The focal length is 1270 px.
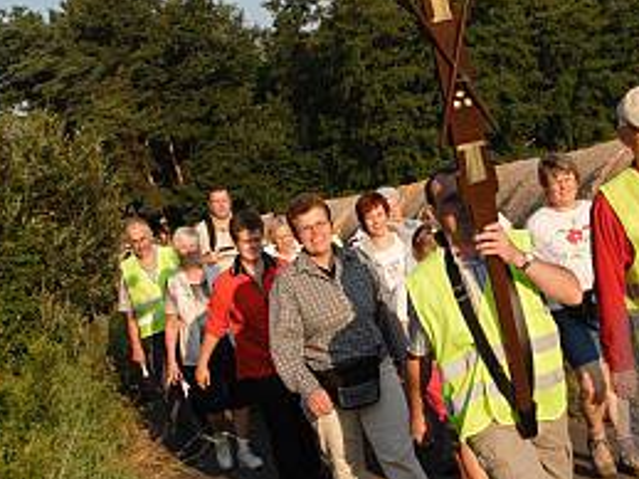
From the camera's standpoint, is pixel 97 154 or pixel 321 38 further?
pixel 321 38

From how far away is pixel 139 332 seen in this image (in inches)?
454

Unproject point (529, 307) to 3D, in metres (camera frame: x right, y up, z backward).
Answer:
(0.82, -0.27, -4.93)

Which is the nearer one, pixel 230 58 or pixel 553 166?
pixel 553 166

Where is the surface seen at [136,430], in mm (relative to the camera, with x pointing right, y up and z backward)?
(-1580, -1674, -11445)

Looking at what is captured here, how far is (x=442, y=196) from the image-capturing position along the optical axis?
5.16 meters

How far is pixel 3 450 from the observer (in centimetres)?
649

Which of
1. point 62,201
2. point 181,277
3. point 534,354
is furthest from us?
point 62,201

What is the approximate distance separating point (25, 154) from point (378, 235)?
18.7ft

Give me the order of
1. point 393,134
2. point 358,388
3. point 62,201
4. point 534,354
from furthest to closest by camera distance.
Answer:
point 393,134 > point 62,201 > point 358,388 > point 534,354

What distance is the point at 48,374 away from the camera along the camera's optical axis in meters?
9.25

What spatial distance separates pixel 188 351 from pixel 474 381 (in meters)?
5.85

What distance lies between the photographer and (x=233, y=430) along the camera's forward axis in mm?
10023

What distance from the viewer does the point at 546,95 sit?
56.0 metres

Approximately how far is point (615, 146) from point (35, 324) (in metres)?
7.84

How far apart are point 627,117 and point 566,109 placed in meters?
51.9

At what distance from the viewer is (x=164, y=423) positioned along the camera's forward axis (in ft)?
42.4

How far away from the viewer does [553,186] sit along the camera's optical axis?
7.10m

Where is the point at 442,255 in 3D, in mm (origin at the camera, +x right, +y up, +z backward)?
(489, -64, -5016)

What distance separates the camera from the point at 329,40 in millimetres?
57180

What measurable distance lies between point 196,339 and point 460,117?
6.25 metres

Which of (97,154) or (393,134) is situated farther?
(393,134)

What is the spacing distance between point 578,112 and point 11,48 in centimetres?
2730
